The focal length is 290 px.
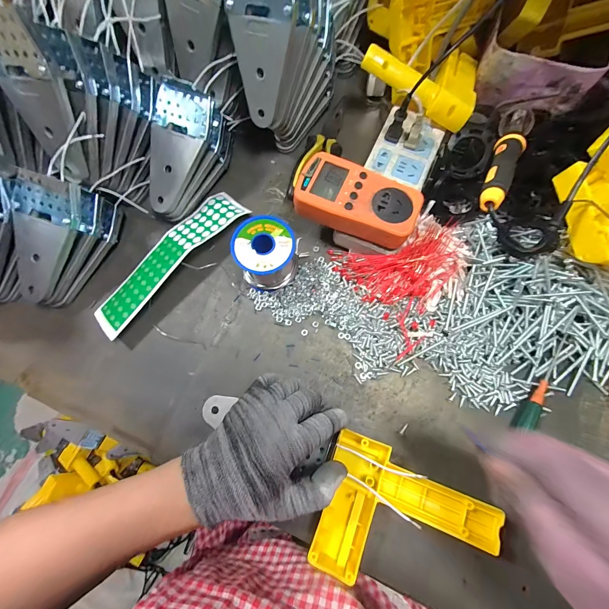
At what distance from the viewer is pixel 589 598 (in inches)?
5.78

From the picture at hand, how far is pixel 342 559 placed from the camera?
0.884ft

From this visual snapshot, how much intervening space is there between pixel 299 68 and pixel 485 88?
0.249 metres

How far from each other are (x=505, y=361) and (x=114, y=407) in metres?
0.433

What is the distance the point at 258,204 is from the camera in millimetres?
394

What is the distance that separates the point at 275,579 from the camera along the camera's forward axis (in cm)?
25.7

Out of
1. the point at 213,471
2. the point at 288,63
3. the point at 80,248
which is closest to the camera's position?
the point at 213,471

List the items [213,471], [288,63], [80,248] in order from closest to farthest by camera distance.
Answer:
1. [213,471]
2. [288,63]
3. [80,248]

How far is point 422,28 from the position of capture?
0.376 metres

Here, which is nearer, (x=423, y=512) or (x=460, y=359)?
(x=423, y=512)

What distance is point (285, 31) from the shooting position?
0.920ft

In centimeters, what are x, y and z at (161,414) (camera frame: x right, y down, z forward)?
(-15.7, 12.1, 32.3)

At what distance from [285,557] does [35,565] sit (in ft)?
0.648

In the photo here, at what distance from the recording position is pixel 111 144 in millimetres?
331

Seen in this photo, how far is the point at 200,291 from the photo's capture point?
1.181ft

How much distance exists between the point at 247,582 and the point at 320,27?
0.534 metres

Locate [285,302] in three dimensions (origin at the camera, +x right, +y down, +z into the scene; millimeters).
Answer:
(-22, -2, 346)

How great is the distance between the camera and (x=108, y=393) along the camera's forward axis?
0.333m

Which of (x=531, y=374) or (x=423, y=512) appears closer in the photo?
(x=423, y=512)

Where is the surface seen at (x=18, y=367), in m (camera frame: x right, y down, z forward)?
(-0.338, 0.075, 0.349)

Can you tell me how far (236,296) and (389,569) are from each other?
314 mm

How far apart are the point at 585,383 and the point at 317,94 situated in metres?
0.464

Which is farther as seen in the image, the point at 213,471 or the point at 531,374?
the point at 531,374
